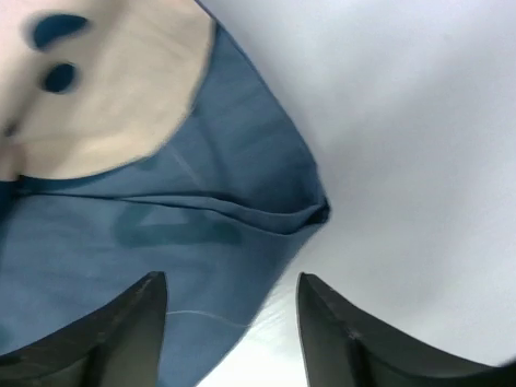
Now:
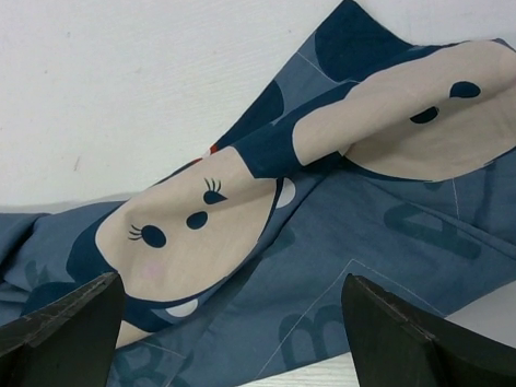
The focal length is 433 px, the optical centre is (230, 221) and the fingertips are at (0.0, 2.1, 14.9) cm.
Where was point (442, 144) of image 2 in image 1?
[120, 103]
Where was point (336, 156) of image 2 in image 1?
out of view
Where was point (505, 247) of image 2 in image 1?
[263, 219]
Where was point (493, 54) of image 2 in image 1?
out of view
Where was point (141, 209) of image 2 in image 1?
out of view
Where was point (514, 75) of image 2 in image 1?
out of view
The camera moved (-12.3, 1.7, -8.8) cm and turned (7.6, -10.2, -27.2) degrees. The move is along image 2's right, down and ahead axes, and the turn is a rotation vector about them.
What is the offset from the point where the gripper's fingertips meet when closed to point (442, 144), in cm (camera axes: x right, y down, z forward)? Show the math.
Same point in image 1: (120, 103)
Lens distortion: small
Without the rotation = (120, 103) rotated by (-7.6, 10.2, 27.2) degrees = (248, 145)
Shift in x = 248 - 442 = -194 px
Pixels from centre = 248 - 230 = 18 px
Depth = (focal length * move right - pixels from centre * move ahead) / shift = (433 * (-12.3) - 18 * (-8.8)) / (-194) = (-5325.9 - (-158.4)) / (-194) = -5167.5 / (-194) = 26.6 cm
Right of the camera: about 13.2 cm
Down from the camera: about -4.8 cm
From the fingertips = (right, down, depth) - fingertips = (13.2, -4.8, 26.6) - (0.0, 2.1, 14.9) = (13.2, -6.9, 11.7) cm
Between the fingers? no
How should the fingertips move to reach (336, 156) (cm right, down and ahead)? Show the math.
Same point in image 1: out of view, so can't triangulate
Estimated depth: about 28.4 cm
Right of the camera = (x - centre x) * depth / focal length = (336 - 230) * 28.4 / 433 = 7.0 cm
Down from the camera = (y - centre y) * depth / focal length = (156 - 221) * 28.4 / 433 = -4.3 cm
From the fingertips = (right, down, depth) - fingertips = (7.0, -4.3, 28.4) - (0.0, 2.1, 14.9) = (7.0, -6.4, 13.5) cm
Between the fingers? no
